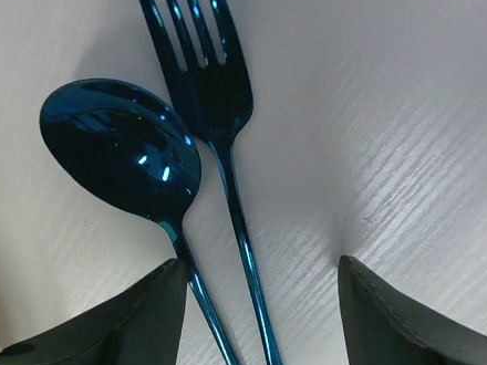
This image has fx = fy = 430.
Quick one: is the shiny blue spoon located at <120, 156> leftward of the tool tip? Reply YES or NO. YES
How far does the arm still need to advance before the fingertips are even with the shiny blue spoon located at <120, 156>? 0.006 m
